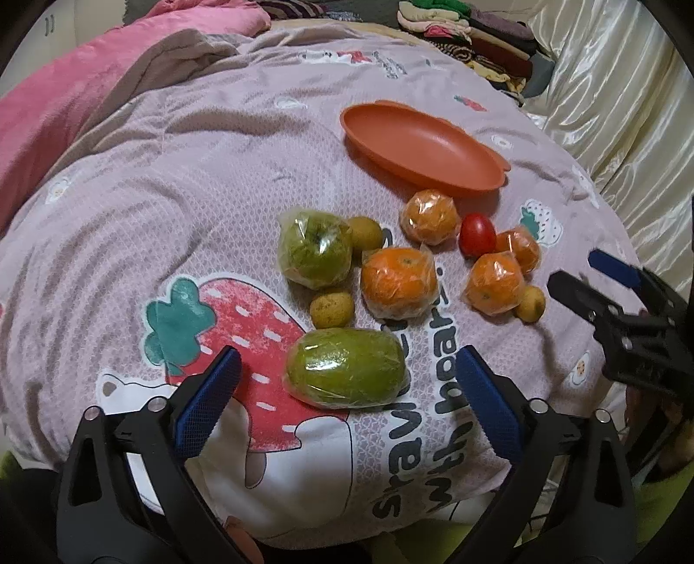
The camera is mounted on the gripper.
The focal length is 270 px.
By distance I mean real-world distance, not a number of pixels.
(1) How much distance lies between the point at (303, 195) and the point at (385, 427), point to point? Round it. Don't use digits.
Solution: fifteen centimetres
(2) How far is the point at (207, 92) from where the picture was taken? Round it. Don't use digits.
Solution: twenty-one centimetres
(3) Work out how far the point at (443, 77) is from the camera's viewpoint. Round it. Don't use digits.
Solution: forty-three centimetres
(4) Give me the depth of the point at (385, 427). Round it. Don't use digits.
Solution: eleven centimetres
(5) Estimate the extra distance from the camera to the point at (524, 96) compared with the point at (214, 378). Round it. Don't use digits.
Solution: one hundred six centimetres
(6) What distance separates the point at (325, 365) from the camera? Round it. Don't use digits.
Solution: ten centimetres
